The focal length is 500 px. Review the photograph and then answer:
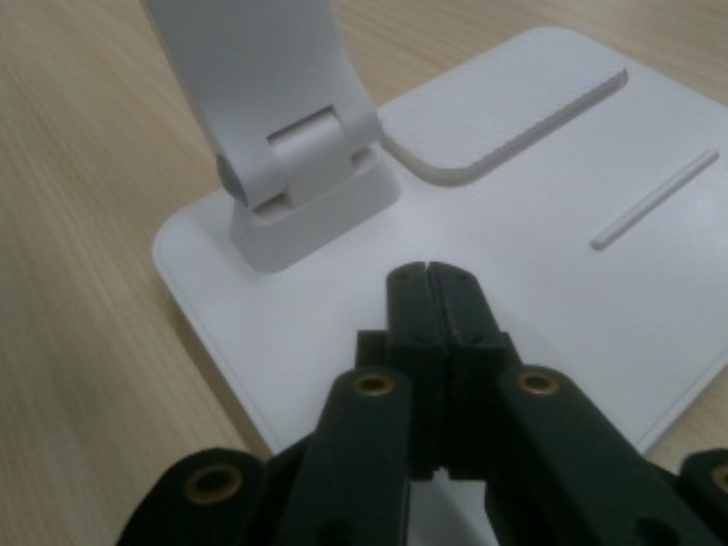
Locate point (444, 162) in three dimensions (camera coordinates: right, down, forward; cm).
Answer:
(2.3, -3.2, 14.1)

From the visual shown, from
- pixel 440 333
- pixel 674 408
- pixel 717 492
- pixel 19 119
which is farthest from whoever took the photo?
pixel 19 119

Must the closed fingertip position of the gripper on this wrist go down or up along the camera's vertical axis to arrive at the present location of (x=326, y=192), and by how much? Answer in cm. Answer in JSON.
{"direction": "up", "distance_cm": 2.7}

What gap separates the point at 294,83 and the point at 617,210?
0.091 m

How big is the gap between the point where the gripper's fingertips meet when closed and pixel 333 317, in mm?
22

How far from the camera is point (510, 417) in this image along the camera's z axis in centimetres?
6.3

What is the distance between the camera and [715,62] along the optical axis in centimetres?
19.6

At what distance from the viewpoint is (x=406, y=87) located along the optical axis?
20.3 centimetres

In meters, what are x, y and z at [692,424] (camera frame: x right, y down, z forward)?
(0.076, 0.035, 0.111)

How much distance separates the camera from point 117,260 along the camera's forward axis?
0.159 metres

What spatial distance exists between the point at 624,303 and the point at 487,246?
0.117ft

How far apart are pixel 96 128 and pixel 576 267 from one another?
19.1cm

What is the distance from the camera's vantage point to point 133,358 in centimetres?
13.6

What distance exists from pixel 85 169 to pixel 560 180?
169 mm

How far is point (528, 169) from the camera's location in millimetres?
144

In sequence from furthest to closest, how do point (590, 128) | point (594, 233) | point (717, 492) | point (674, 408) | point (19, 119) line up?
point (19, 119) > point (590, 128) > point (594, 233) > point (674, 408) > point (717, 492)

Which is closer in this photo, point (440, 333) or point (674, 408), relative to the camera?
point (440, 333)

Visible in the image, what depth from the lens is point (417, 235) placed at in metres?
0.133

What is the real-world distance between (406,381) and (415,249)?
6.5 centimetres

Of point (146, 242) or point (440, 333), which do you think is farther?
point (146, 242)

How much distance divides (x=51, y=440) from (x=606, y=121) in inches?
7.09

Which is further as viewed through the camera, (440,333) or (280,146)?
(280,146)

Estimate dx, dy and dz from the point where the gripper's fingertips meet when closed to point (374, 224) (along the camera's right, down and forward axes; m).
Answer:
(-0.010, -0.020, 0.024)

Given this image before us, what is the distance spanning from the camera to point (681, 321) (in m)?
0.112

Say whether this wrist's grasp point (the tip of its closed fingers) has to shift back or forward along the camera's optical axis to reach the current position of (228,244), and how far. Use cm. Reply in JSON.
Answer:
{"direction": "forward", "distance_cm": 2.3}

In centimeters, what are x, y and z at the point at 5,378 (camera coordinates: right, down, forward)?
(-9.7, 2.9, 13.6)

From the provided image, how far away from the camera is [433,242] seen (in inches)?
5.16
